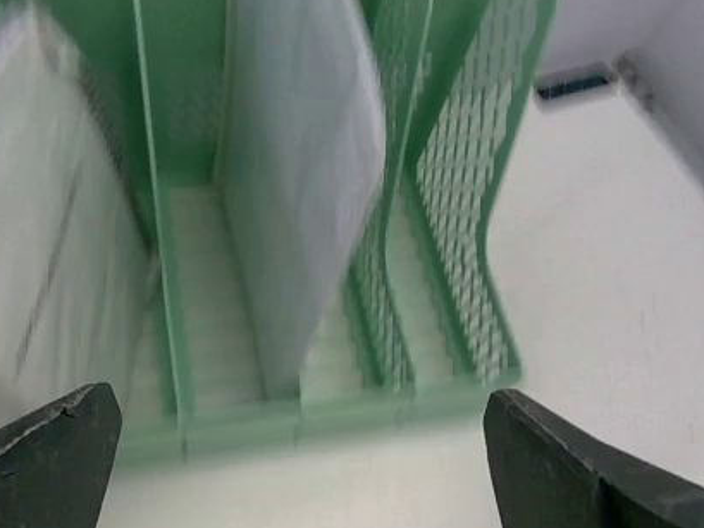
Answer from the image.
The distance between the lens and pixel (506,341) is 0.49m.
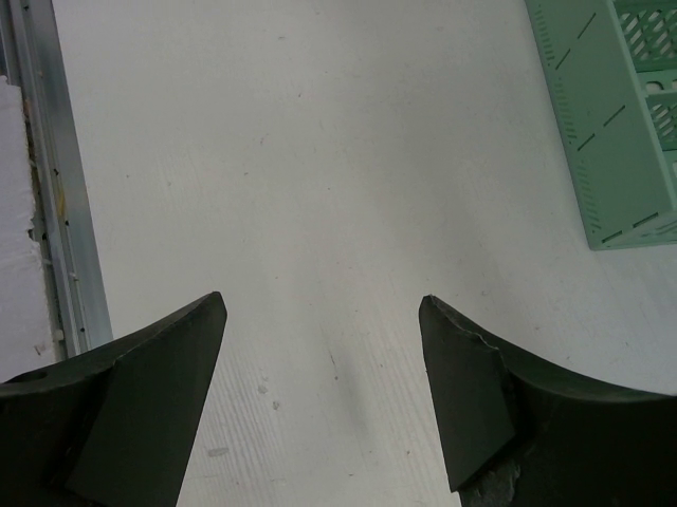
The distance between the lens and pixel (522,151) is 0.36m.
